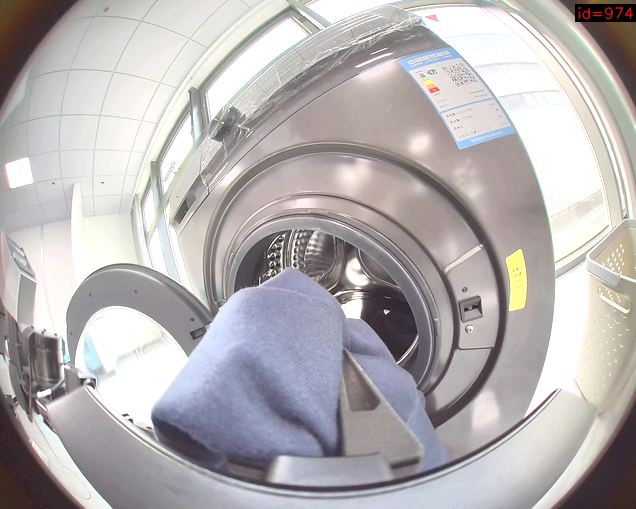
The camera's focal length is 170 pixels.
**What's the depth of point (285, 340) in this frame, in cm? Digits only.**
6.4

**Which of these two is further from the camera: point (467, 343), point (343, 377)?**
point (467, 343)

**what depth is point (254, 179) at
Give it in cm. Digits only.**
20.8

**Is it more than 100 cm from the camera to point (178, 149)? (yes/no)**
Yes

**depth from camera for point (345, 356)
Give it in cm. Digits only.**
7.6

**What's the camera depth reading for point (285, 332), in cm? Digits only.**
6.6

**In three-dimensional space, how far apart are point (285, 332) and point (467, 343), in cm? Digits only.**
18.5

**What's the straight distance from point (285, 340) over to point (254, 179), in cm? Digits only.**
20.9

